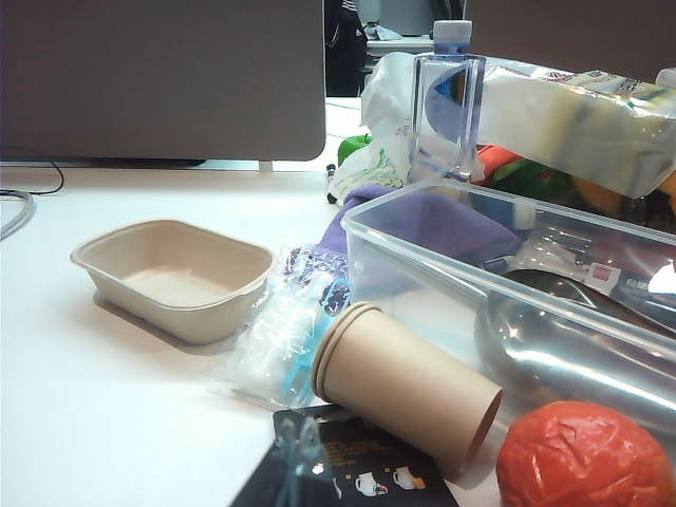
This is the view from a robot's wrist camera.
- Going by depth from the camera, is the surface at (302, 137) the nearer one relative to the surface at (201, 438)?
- no
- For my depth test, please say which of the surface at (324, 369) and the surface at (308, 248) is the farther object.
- the surface at (308, 248)
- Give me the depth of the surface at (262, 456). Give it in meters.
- 0.293 meters
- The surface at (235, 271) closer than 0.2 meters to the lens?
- no
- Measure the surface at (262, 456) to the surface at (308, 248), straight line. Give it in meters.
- 0.202 meters
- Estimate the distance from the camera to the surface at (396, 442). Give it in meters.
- 0.298 meters
